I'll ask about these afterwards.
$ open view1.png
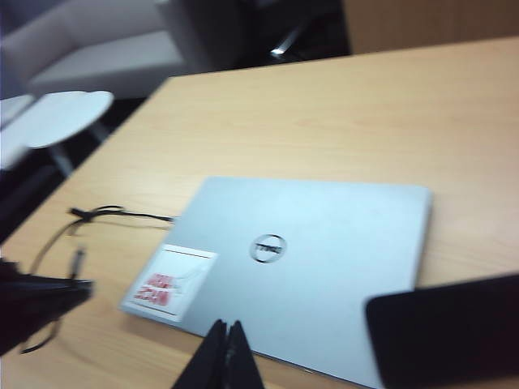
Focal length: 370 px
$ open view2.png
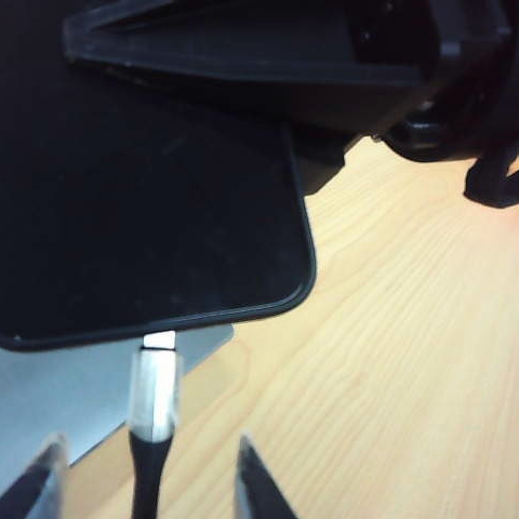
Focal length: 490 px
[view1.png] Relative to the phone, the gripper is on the left.
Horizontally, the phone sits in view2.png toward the left.
